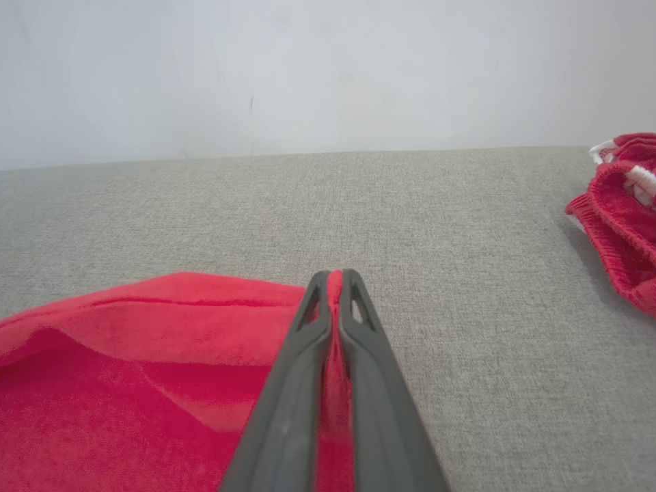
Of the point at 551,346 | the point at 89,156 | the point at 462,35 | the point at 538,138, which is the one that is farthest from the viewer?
the point at 89,156

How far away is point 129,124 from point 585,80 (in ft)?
1.986

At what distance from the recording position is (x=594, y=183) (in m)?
0.172

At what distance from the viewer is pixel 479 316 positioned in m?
0.158

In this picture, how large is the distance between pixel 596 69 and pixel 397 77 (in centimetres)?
23.6

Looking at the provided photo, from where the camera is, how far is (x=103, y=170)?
13.65 inches

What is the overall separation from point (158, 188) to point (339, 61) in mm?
265

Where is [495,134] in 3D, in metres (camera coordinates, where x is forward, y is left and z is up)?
(0.445, -0.223, 0.150)

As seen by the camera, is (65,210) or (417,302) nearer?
(417,302)

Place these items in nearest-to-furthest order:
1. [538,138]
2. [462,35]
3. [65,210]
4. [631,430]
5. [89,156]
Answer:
[631,430]
[65,210]
[462,35]
[538,138]
[89,156]

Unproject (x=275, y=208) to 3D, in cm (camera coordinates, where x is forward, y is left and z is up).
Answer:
(24.7, 3.8, 2.7)

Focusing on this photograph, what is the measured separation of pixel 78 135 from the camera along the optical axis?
521 millimetres

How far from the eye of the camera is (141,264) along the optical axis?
0.683 ft

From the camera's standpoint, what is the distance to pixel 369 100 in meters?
0.442

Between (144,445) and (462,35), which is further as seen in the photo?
(462,35)

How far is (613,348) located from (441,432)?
3.65 inches

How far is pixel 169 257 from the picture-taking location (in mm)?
211

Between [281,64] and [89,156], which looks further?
[89,156]

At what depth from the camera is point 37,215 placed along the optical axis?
0.893 feet

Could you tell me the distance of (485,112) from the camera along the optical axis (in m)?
0.430

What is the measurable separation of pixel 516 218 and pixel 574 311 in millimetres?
78

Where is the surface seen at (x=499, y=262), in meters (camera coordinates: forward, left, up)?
(0.185, -0.097, -0.009)

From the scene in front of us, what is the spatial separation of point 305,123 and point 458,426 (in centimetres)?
42.9
